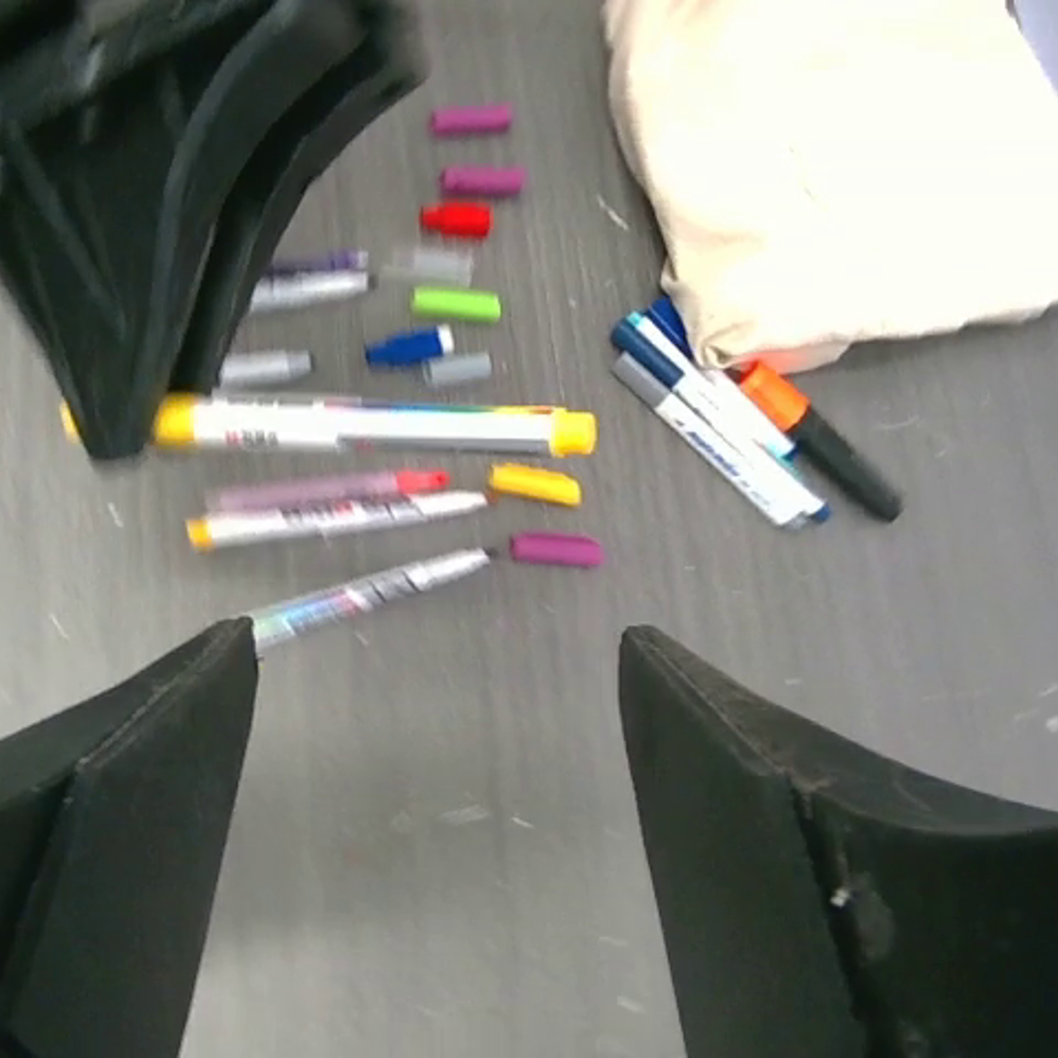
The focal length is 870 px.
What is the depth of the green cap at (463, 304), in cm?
41.5
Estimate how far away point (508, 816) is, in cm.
36.7
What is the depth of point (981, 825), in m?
0.061
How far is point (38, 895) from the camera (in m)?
0.071
